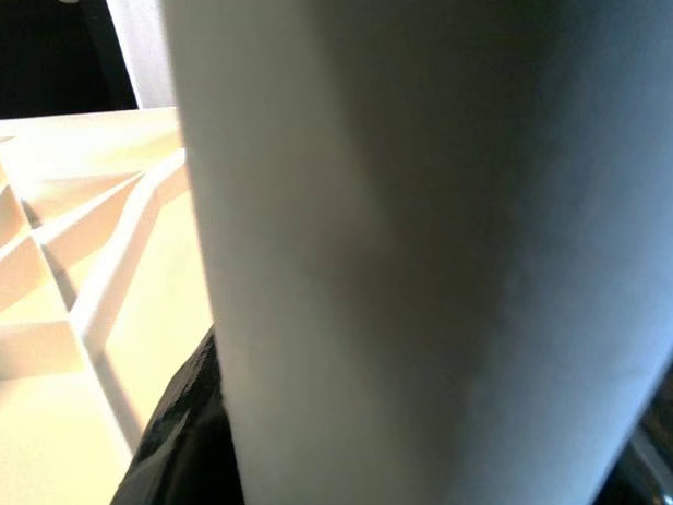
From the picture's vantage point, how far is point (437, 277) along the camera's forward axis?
4.5 cm

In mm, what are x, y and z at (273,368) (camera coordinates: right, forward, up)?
(-8, 56, -15)

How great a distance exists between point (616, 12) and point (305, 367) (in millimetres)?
47

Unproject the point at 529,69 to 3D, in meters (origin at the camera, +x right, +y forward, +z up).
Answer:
(0.017, 0.038, 0.016)

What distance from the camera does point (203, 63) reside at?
1.58 inches

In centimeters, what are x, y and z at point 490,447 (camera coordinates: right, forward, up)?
(1.9, 5.4, -2.4)

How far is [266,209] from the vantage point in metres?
0.048

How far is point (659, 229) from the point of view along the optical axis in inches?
1.78

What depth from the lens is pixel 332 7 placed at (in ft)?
0.121

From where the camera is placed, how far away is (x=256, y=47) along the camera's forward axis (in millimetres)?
39

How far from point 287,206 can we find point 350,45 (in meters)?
0.017

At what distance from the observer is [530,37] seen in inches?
1.45

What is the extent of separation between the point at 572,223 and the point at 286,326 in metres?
0.033

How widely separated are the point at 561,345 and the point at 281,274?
3.2 centimetres

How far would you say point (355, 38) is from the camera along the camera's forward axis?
3.7 cm

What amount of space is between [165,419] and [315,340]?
0.028m

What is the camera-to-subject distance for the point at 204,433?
2.40 inches

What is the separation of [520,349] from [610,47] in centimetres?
3.1
